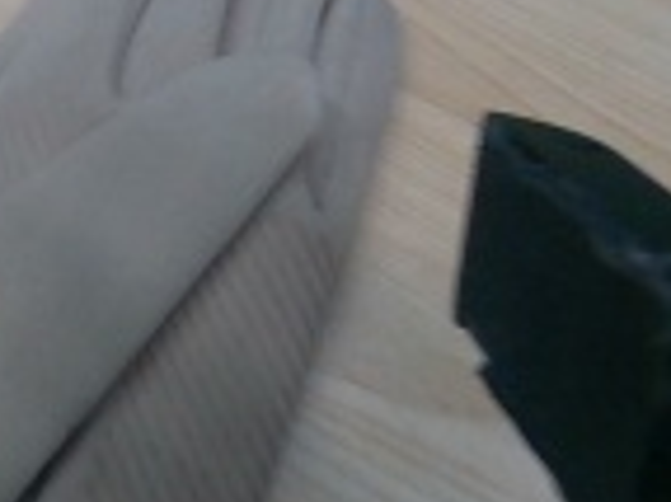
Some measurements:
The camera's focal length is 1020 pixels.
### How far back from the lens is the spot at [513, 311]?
I'd say 98 millimetres.

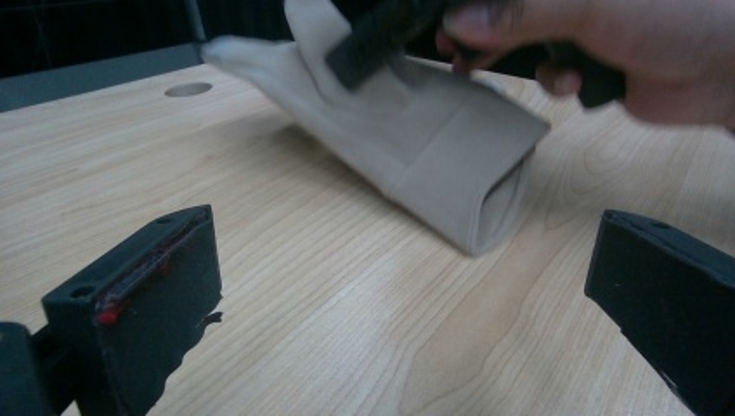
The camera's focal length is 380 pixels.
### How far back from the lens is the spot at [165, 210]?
I'd say 227 millimetres.

